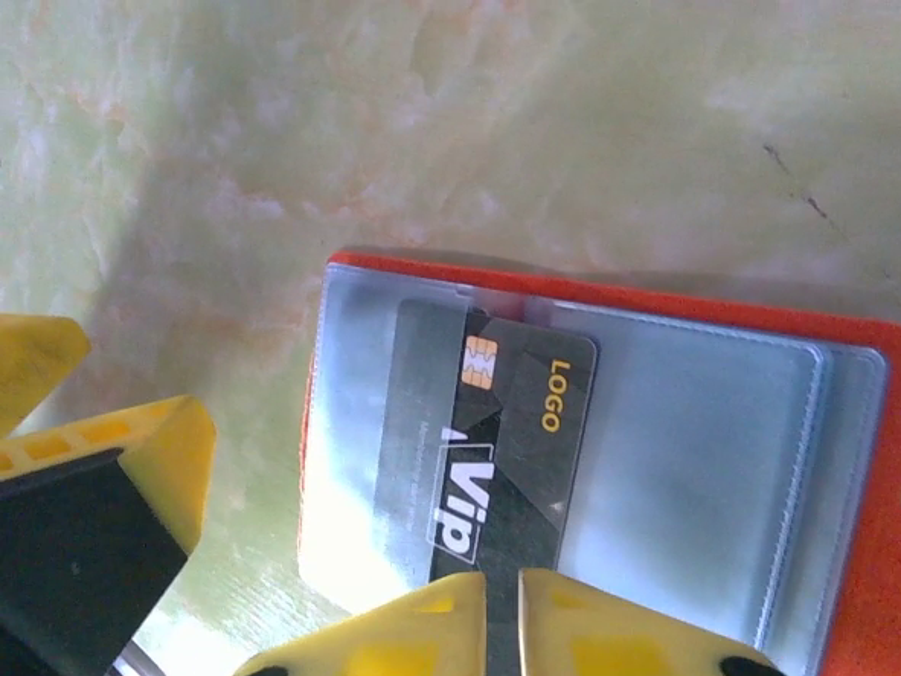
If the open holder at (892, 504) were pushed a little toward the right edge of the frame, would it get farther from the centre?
yes
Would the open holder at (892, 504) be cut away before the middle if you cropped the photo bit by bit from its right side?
yes
